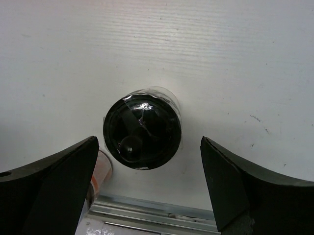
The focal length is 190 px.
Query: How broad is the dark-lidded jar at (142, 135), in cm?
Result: 5.9
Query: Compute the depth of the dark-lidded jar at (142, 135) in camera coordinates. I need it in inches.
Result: 5.5
